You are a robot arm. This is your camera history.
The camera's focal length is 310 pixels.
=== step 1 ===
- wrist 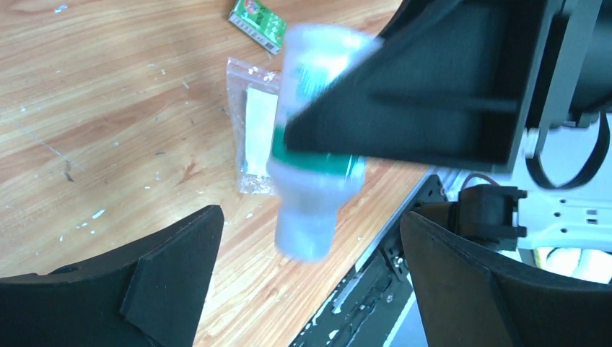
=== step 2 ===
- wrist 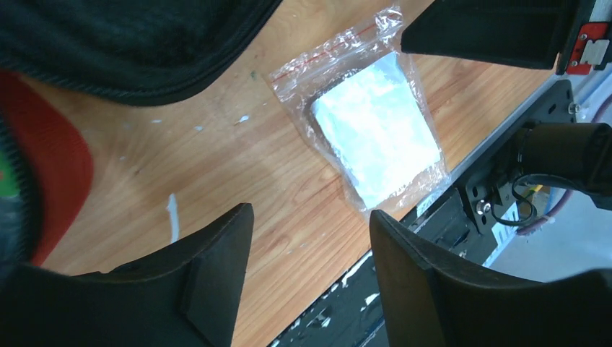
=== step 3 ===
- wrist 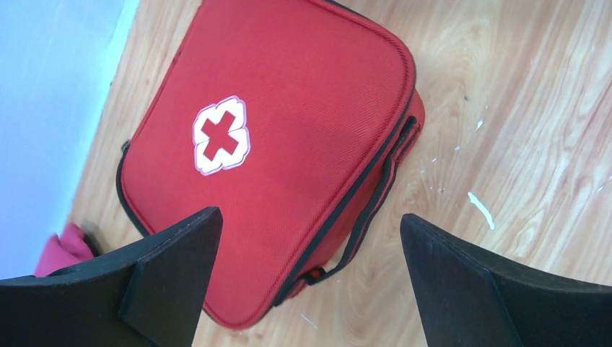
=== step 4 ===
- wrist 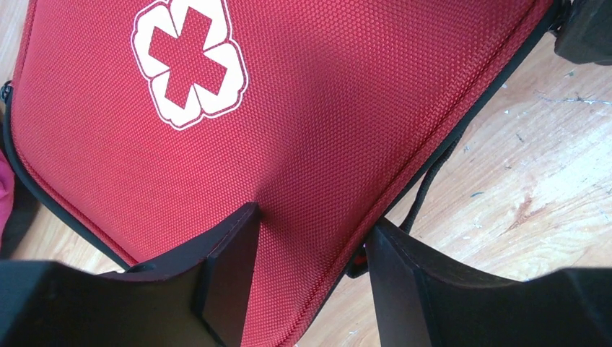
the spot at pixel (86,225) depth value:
18.7 cm
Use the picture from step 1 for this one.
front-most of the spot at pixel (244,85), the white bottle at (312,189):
the white bottle at (312,189)
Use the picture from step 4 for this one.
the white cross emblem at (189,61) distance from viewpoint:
14.0 cm
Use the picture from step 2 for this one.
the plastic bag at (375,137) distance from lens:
21.3 cm
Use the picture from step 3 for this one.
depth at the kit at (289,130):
22.3 cm
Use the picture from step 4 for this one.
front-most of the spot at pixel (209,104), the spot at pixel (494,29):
the spot at pixel (494,29)
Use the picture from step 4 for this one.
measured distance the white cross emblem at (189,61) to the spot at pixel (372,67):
8.3 cm
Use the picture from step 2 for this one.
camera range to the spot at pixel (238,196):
18.9 cm
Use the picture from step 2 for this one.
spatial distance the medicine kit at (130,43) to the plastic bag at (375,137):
16.2 cm
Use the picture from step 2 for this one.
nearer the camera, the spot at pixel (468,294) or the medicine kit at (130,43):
the spot at pixel (468,294)
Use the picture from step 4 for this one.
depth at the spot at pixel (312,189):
12.6 cm
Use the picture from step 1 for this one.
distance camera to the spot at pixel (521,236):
35.3 cm
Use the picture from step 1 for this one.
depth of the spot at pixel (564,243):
33.6 cm
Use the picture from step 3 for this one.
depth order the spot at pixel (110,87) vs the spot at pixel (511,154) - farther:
the spot at pixel (110,87)
